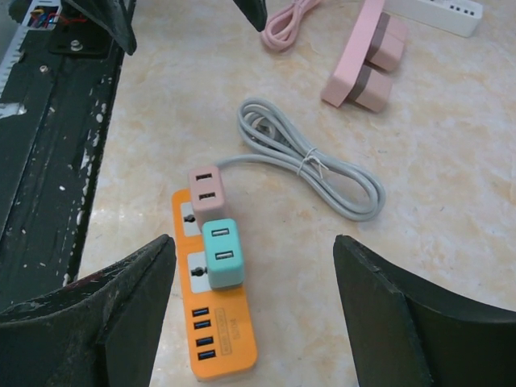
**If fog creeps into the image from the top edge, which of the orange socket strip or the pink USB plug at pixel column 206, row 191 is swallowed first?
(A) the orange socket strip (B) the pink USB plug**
(B)

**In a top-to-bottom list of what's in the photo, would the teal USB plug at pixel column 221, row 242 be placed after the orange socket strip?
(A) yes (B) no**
(B)

